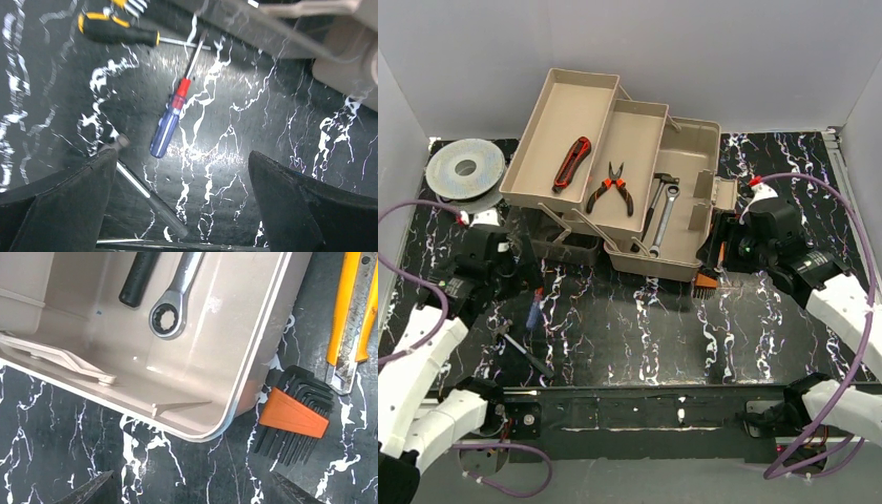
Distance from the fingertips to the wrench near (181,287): 21.6 cm.
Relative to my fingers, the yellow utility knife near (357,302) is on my right.
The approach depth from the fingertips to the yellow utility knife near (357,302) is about 15.0 cm.
